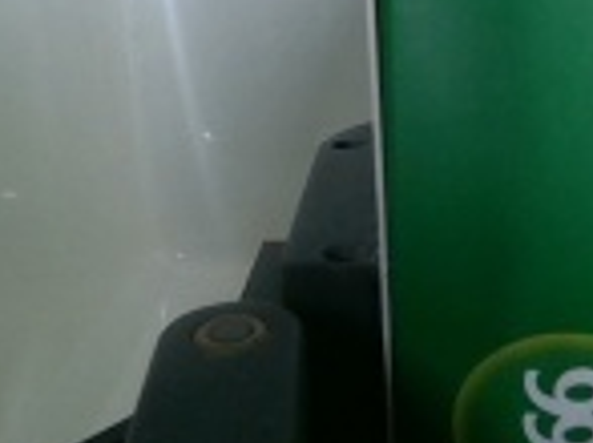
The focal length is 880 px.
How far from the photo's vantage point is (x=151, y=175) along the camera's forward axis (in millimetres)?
242

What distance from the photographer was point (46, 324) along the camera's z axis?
0.821 feet

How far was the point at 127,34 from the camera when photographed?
23.2 centimetres

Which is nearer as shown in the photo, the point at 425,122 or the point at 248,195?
the point at 425,122

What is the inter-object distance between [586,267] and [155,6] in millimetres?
182

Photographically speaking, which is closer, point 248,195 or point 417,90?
point 417,90

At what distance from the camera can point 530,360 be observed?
0.071 meters

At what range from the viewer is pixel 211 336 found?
0.256ft

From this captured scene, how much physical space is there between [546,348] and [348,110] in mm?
170

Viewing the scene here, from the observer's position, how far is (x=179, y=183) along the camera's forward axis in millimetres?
242

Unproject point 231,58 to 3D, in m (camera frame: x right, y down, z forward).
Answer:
(-0.016, -0.043, 0.233)

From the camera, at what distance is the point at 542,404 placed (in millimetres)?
73

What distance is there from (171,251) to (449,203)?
185 mm

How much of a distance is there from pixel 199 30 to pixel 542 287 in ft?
0.582

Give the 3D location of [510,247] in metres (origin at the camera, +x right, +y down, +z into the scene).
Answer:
(0.017, 0.002, 0.068)

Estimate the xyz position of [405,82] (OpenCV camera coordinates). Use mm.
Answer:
(8, -10, 65)

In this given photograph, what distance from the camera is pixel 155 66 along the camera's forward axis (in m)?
0.234

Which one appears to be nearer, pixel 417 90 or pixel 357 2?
pixel 417 90

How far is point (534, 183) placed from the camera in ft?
0.216

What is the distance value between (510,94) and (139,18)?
181mm

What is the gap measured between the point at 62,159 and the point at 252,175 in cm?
4.8
